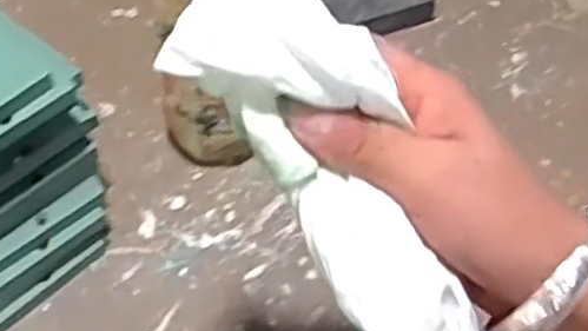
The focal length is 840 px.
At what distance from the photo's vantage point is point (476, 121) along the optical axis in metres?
0.303

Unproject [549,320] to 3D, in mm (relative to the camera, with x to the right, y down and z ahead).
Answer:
(87, 53, 292)

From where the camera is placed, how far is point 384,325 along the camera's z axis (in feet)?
0.918

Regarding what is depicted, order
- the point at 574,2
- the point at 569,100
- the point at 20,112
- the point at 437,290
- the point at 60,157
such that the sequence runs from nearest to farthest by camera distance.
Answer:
the point at 437,290, the point at 20,112, the point at 60,157, the point at 569,100, the point at 574,2

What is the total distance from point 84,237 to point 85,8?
228mm

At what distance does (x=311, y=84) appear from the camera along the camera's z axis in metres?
0.285

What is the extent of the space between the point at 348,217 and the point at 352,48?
59 millimetres

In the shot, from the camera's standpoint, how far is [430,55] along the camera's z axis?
0.656 m

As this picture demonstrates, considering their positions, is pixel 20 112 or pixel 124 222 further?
pixel 124 222

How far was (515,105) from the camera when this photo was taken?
0.630 m

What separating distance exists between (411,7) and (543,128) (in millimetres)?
137

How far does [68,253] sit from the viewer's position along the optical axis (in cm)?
51.9

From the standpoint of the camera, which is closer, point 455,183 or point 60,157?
point 455,183

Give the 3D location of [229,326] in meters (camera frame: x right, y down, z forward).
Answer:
(-0.040, 0.098, 0.516)

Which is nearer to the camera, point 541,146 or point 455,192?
point 455,192

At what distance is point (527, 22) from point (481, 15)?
3.7 centimetres

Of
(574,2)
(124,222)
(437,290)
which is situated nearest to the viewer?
(437,290)

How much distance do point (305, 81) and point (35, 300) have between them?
29.9cm

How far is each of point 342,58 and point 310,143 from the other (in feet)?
0.109

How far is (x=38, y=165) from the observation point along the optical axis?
476 mm

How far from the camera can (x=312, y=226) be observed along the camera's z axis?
295 millimetres

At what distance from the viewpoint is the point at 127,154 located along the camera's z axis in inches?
23.18

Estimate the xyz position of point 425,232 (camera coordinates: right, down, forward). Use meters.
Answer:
(0.046, 0.023, 0.298)
